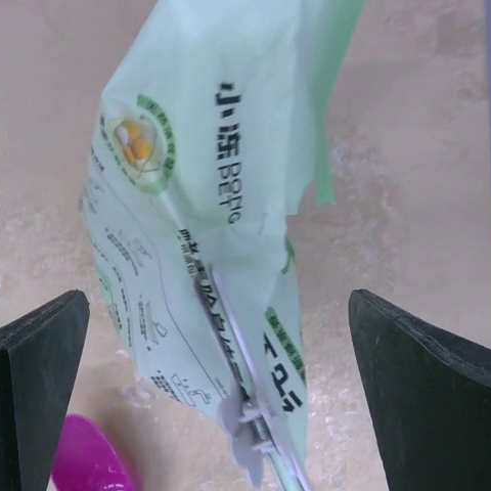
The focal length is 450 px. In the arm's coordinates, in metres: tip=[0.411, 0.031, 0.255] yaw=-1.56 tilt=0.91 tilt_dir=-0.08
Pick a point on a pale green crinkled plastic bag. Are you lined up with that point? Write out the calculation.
Pale green crinkled plastic bag: at (209, 148)
Spot straight below the gripper: (202, 285)
Offset right in the image ~ 0.001 m
Offset up in the image ~ 0.061 m
Image right, in the arm's axes = (cos(yaw), sin(yaw)) = (cos(-1.56), sin(-1.56)) = (0.011, -1.000)
Image up, in the arm's axes = (-sin(yaw), cos(yaw)) = (1.000, 0.011)
Move = offset right * image right + offset up * image up = 0.001 * (0.011, -1.000) + 0.061 * (1.000, 0.011) = (0.061, 0.000) m
New position = tip + move = (0.411, 0.031) + (0.061, 0.000) = (0.472, 0.031) m
Distance to move = sqrt(0.061**2 + 0.000**2) = 0.061 m
Lined up (within 0.02 m)? 0.061 >= 0.02, so no
